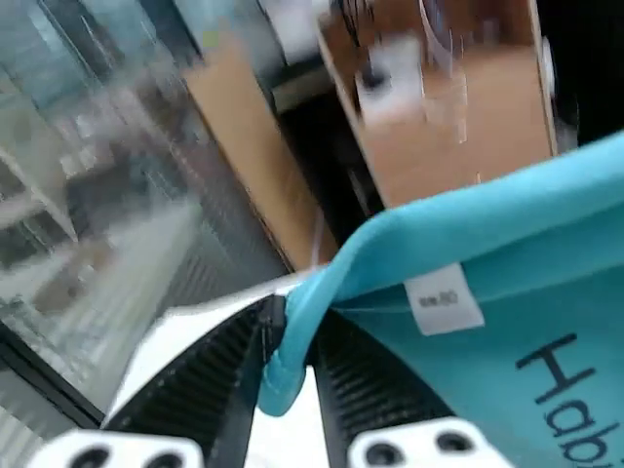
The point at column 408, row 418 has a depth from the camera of 0.08 m.
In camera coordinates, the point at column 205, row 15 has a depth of 2.07 m.
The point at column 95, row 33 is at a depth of 1.47 m.
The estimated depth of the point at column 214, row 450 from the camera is 0.08 m.
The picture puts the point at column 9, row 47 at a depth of 1.21 m.
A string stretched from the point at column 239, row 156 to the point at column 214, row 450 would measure 1.69 m.
